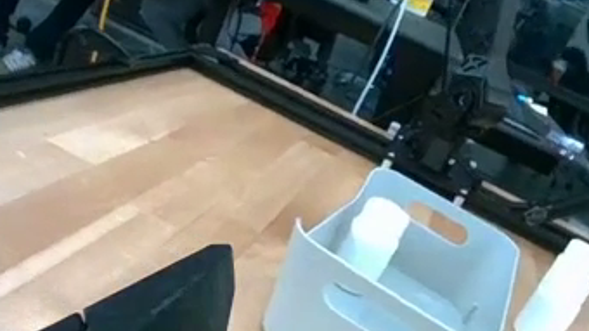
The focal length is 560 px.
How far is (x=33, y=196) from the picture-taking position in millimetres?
405

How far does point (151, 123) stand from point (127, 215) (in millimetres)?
184

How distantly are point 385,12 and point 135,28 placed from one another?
5.704 feet

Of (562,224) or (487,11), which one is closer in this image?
(487,11)

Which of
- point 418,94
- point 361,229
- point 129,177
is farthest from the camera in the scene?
point 418,94

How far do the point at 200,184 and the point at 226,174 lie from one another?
4.4 centimetres

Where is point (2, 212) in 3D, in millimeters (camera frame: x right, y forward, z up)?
(-187, 380, -30)

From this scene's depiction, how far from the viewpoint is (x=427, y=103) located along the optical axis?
0.735m

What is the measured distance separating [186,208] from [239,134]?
0.680ft

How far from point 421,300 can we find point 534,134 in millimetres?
744

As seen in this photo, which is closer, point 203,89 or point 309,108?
point 203,89

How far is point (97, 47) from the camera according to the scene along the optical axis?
2.201 ft

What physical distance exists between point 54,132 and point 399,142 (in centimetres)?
45.2

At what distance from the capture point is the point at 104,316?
0.076 meters

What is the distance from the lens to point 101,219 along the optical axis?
0.413 m

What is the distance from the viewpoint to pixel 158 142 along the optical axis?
0.558 metres

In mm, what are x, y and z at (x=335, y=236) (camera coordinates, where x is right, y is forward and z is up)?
(33, 440, -56)

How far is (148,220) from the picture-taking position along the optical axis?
1.421ft

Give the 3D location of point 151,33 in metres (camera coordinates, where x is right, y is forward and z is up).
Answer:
(-0.628, 2.568, 0.586)

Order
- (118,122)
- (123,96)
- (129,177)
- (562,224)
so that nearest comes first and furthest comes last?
(129,177) → (118,122) → (123,96) → (562,224)

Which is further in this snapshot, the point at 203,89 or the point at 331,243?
the point at 203,89

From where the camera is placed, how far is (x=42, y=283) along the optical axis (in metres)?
0.337

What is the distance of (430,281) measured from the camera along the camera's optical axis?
0.488 m
